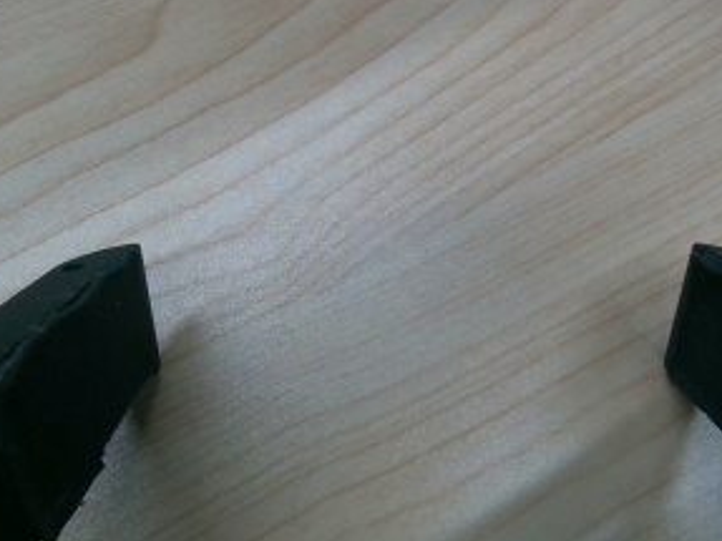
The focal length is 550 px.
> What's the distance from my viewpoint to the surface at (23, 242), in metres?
about 0.109 m
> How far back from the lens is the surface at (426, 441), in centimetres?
about 9.2 cm
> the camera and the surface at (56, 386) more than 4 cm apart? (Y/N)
Y
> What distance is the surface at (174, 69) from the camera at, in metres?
about 0.125 m
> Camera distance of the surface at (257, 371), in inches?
about 3.8 in
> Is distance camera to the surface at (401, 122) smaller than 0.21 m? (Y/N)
Y
